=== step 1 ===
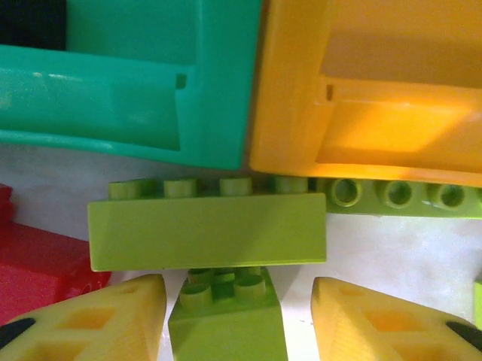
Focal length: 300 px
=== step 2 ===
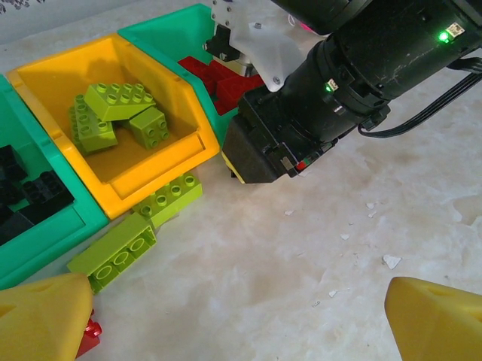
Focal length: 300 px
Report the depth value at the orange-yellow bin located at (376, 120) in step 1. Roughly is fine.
about 6 cm
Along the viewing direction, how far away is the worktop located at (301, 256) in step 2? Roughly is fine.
about 26 cm
